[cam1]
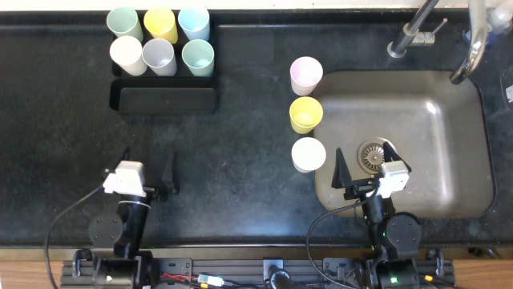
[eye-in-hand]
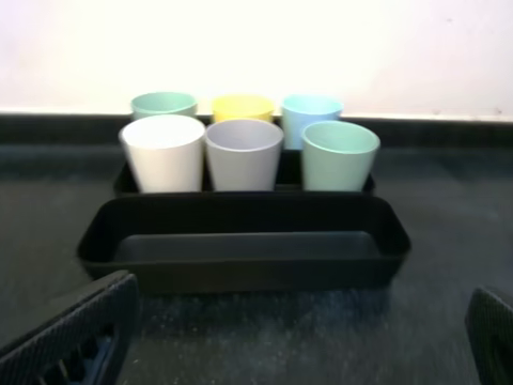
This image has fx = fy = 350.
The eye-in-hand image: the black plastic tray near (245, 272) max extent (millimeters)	258
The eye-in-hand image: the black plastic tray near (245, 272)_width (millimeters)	89
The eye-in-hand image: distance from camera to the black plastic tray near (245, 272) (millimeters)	264
